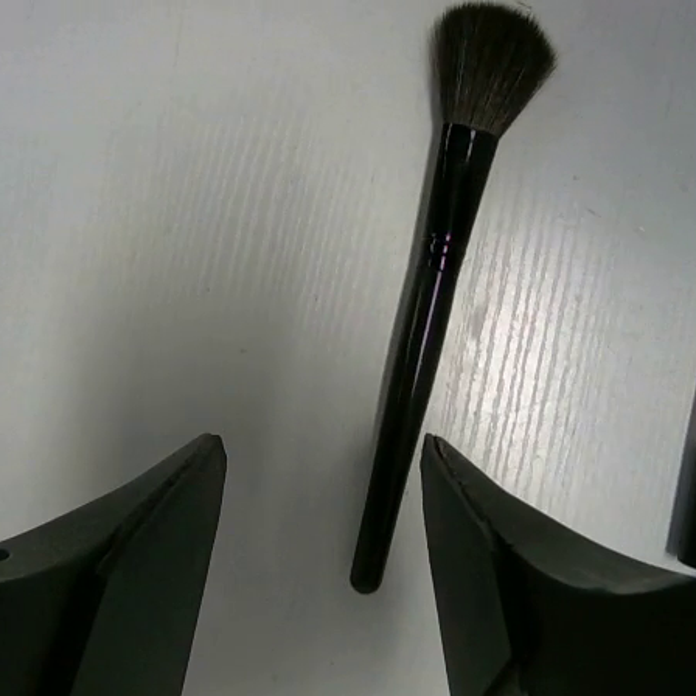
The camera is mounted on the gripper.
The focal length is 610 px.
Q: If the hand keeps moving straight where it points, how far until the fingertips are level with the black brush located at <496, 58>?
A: 0.113 m.
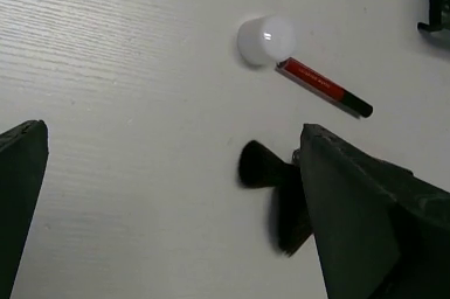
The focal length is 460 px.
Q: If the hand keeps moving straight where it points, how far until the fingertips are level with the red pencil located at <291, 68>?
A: 0.160 m.
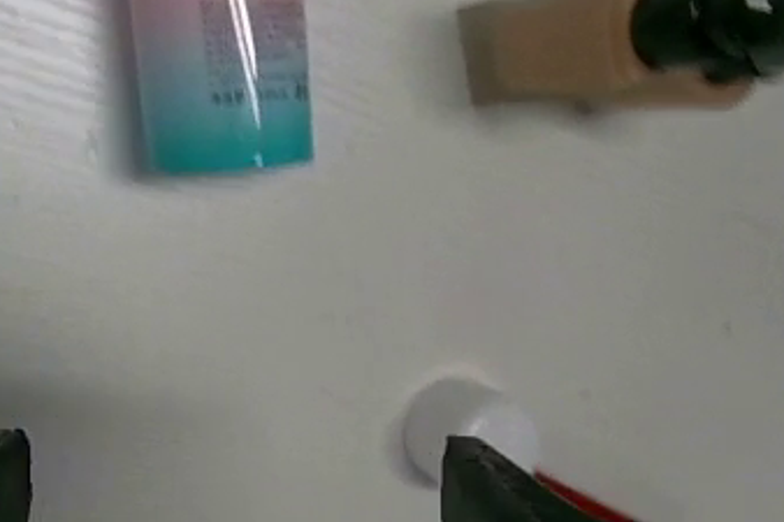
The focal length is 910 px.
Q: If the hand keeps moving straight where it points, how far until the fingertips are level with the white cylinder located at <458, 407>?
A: 0.096 m.
